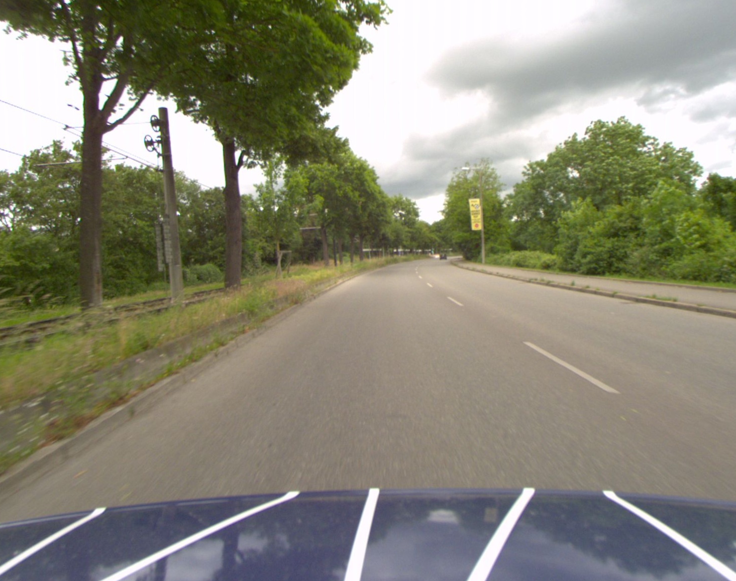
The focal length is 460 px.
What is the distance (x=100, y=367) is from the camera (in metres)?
5.56

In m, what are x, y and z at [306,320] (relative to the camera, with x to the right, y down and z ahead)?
(-1.68, 0.79, 12.53)

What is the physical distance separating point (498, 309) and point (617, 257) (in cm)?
1223

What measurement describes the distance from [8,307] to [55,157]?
1062 centimetres

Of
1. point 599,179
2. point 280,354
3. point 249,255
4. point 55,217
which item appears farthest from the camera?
point 249,255

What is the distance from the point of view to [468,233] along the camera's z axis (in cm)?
6249

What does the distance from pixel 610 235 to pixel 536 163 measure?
31.1 metres

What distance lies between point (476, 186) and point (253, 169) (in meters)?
44.9

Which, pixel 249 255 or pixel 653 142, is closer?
pixel 653 142

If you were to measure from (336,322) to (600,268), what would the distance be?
53.8ft

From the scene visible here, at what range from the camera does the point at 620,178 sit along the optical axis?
42639 mm

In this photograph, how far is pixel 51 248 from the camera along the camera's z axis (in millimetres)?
25310

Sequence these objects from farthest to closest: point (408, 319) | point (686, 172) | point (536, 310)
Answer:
point (686, 172), point (536, 310), point (408, 319)

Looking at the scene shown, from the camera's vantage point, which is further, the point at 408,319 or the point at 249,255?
the point at 249,255

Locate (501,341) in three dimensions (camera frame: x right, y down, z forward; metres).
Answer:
(2.53, 0.95, 8.73)

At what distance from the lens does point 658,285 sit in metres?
16.2

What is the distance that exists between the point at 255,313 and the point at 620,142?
153ft

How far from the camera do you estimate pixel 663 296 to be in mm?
13704

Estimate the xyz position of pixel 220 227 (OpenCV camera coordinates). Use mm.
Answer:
(-17994, -7739, 55713)

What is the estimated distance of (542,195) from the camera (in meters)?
50.3

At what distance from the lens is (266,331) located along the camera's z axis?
33.8 ft

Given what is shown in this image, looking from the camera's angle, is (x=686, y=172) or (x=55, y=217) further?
(x=686, y=172)

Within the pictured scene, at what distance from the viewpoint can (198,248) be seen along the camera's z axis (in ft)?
171
